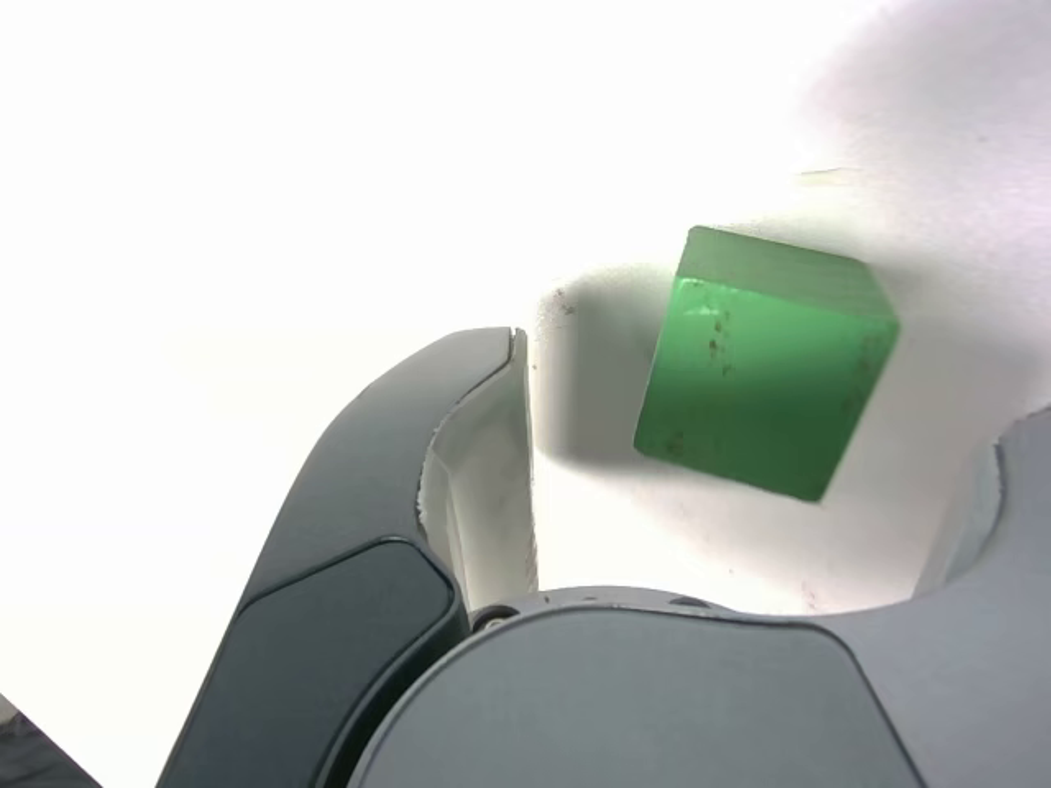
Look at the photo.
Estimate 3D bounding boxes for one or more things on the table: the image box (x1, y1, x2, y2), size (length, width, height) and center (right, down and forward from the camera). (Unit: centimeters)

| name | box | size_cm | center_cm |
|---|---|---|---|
| green cube | [634, 227, 898, 501] | [4.1, 3.9, 3.9] | [5.0, -1.0, 14.0] |

